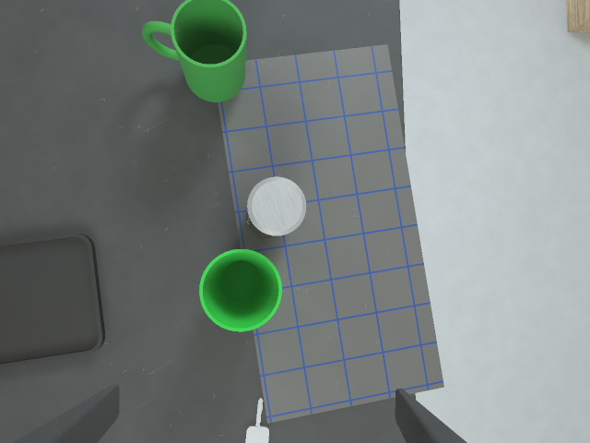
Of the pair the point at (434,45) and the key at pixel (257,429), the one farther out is the point at (434,45).
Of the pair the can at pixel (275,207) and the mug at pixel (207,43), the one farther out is the mug.
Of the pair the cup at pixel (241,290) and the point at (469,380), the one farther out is the point at (469,380).
